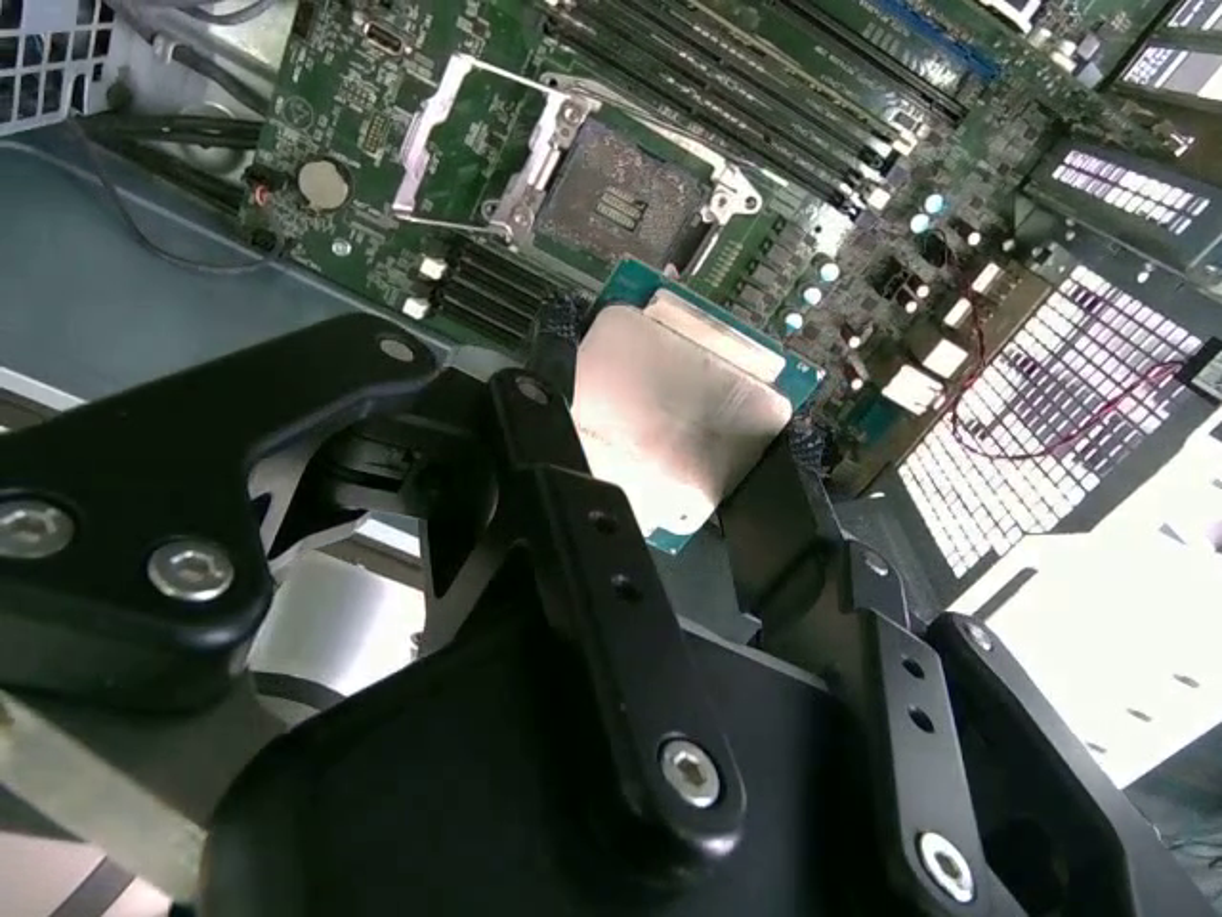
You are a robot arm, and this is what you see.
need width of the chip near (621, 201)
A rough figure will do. around 0.06 metres
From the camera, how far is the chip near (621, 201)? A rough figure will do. around 0.32 metres
